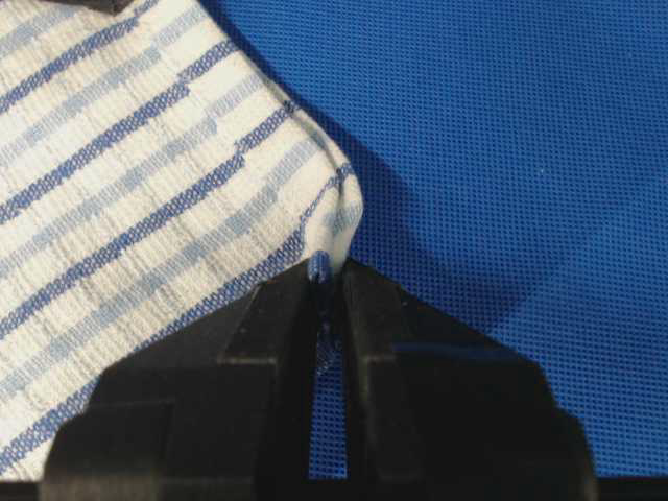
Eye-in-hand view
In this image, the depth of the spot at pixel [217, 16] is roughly 0.188 m.
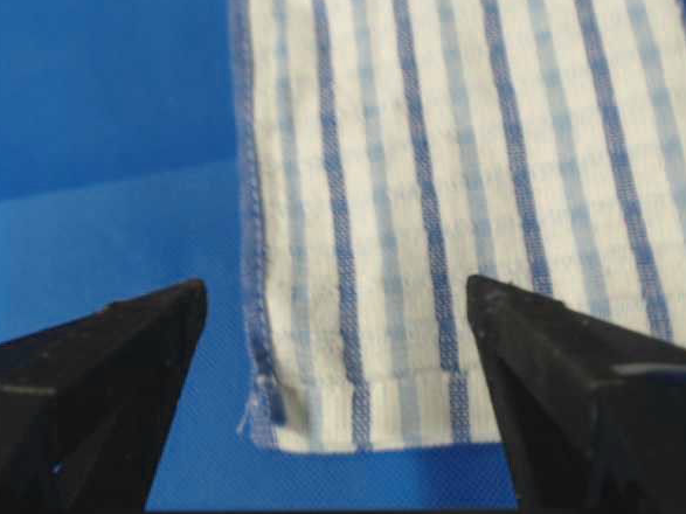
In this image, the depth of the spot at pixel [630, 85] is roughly 0.210 m.
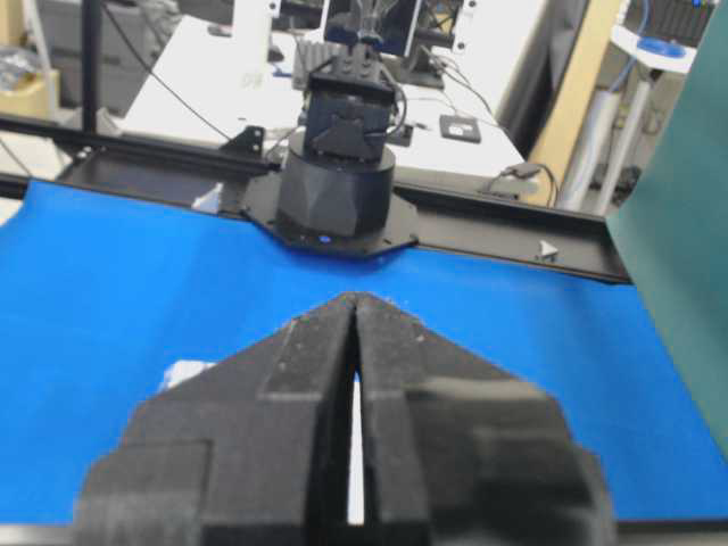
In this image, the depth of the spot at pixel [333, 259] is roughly 0.754 m.
